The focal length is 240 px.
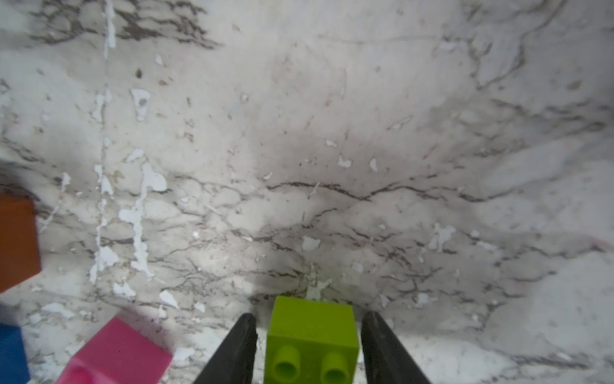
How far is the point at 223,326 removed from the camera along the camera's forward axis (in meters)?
0.101

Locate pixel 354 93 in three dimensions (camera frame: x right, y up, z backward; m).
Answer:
(0.015, 0.029, -0.077)

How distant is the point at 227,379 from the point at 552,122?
0.124 metres

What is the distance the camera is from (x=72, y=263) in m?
0.097

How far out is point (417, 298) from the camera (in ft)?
0.308

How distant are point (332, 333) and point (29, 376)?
6.15 inches

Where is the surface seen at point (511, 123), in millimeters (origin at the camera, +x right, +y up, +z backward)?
(66, 20, -77)

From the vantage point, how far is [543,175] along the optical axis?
3.18 inches

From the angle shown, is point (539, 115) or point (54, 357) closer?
point (539, 115)

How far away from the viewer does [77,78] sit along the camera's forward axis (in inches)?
3.10

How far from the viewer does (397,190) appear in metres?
0.084

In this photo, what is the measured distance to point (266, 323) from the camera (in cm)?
10.0

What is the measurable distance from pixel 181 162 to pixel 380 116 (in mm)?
71

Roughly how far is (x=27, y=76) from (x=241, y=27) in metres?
0.076

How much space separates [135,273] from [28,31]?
85 mm

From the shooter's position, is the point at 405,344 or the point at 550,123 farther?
the point at 405,344

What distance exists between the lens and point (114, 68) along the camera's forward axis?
0.078 metres

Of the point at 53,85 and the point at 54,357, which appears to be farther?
the point at 54,357

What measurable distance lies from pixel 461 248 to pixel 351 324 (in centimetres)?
4.8

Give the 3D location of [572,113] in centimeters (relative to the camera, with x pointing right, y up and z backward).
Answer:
(8.3, 2.3, -7.6)

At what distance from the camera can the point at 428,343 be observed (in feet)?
0.325
